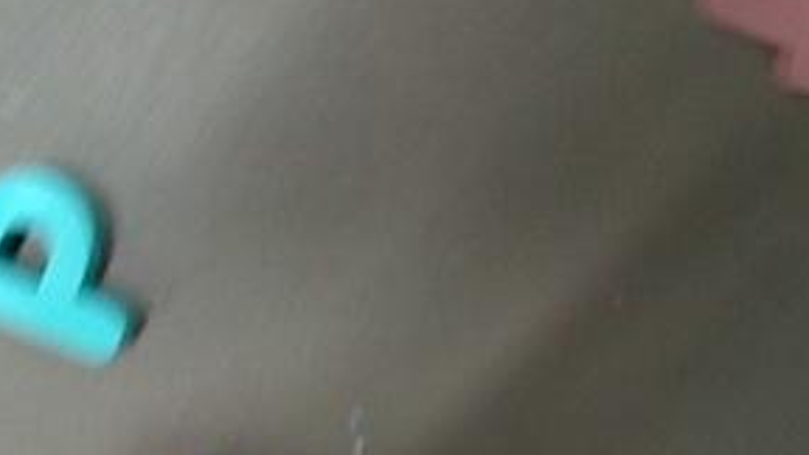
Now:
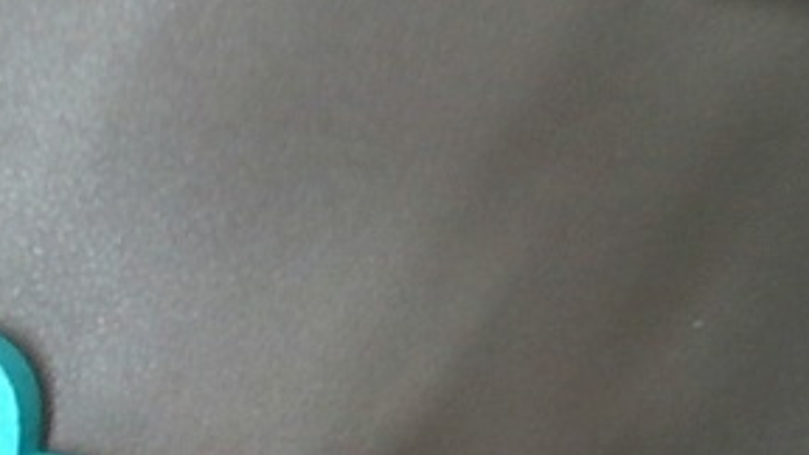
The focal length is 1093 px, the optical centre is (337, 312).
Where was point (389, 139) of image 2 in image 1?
[420, 106]
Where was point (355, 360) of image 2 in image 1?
[355, 271]
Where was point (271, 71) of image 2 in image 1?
[342, 33]
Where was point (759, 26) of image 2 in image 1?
[713, 85]
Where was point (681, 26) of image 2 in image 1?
[656, 72]
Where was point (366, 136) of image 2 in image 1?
[403, 100]
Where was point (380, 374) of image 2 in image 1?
[372, 286]
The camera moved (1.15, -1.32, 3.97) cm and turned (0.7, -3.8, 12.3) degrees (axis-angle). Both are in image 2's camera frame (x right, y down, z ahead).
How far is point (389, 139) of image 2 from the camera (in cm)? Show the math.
Match in image 1: (420, 106)
Lens distortion: small
Without the rotation = (420, 106) rotated by (-0.7, 3.8, -12.3) degrees = (448, 98)
Disparity in x = 448 - 389 = 59 px
Pixels from centre = 448 - 337 = 111 px
Depth = (focal length · move right - pixels from centre · move ahead) / disparity = (1093 · 1.15 - 111 · 3.97) / 59 = (1256.95 - 440.67) / 59 = 816.28 / 59 = 13.8 cm
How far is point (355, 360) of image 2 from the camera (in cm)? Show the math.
Match in image 1: (355, 271)
Lens distortion: small
Without the rotation = (355, 271) rotated by (-0.7, 3.8, -12.3) degrees = (419, 273)
Disparity in y = 273 - 360 = -87 px
Pixels from centre = 273 - 312 = -39 px
Depth = (focal length · move down - pixels from centre · move ahead) / disparity = (1093 · (-1.32) - (-39) · 3.97) / (-87) = (-1442.76 - (-154.83)) / (-87) = -1287.93 / (-87) = 14.8 cm
